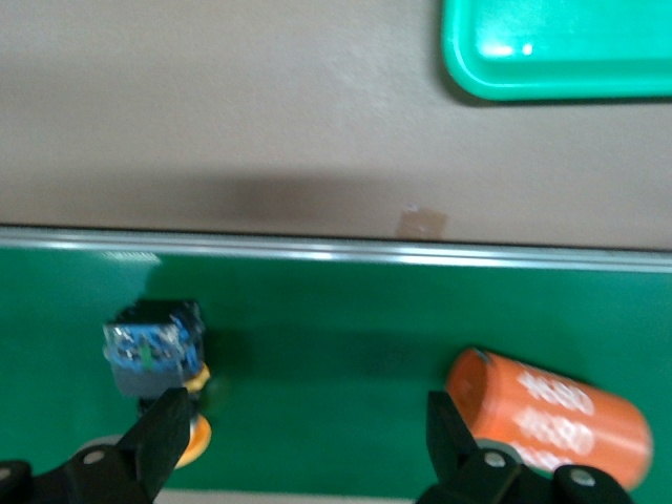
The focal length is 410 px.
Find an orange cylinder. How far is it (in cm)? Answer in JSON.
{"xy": [547, 419], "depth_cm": 20.3}
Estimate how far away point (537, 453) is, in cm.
20.5
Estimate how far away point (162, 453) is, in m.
0.127
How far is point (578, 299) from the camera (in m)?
0.199
